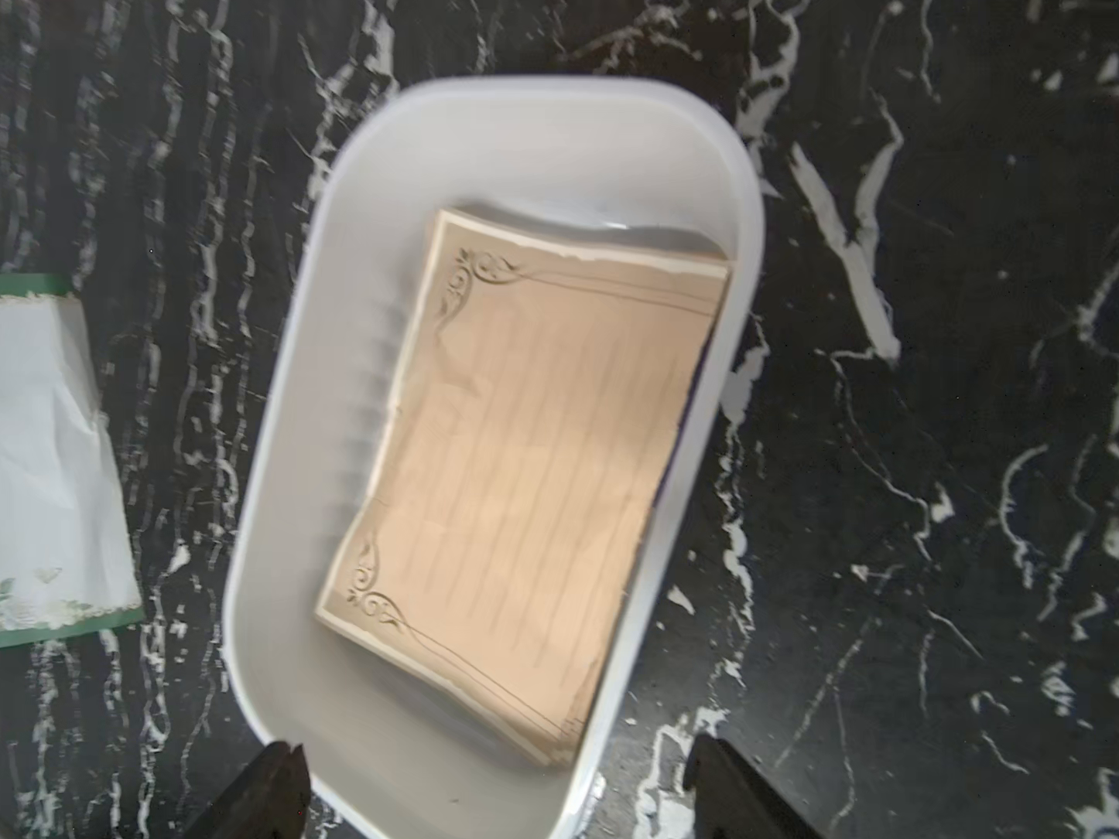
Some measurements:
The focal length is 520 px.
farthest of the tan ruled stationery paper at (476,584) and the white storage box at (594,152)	tan ruled stationery paper
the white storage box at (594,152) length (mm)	256
